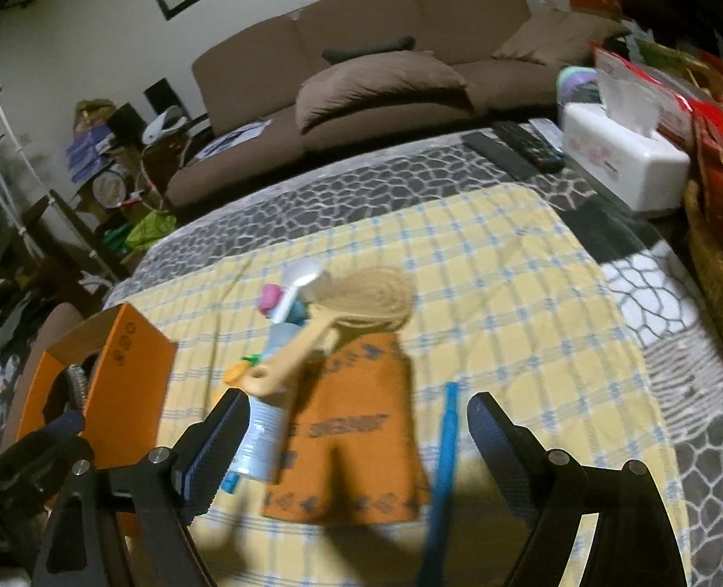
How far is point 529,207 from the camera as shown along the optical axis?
0.306m

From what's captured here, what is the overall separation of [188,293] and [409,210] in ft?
1.083

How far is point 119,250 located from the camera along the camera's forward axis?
1.327 m

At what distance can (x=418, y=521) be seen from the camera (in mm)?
153

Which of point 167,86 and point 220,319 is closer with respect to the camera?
point 220,319

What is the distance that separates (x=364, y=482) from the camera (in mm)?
159

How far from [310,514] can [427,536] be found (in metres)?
0.074

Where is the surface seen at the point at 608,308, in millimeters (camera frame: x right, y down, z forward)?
(209, 10, 199)

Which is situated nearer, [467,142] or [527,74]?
[467,142]

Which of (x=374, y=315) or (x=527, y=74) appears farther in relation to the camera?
(x=527, y=74)

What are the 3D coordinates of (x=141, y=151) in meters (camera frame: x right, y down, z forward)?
(-1.298, -0.861, 1.346)

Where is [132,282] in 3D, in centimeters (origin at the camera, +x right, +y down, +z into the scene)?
(-48.8, -3.0, 52.6)

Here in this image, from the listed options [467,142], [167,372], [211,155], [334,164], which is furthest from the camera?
[211,155]

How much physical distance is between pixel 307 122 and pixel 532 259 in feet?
2.787

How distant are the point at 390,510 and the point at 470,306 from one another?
6.79 inches

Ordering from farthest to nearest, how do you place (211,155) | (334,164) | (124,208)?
(124,208)
(211,155)
(334,164)

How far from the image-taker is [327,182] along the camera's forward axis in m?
0.493

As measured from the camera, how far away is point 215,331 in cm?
32.4

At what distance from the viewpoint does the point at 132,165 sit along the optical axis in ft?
4.195

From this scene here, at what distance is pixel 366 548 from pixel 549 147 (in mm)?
526

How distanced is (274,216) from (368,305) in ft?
0.920

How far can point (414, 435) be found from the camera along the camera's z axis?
7.37 inches

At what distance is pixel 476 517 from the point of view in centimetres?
14.3
